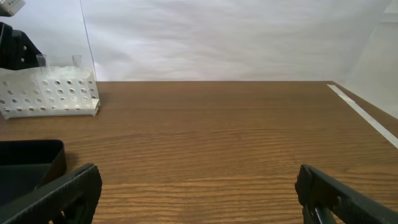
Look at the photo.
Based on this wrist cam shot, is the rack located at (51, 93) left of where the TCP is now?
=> yes
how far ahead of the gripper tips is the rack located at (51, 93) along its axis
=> Approximately 11.7 inches.
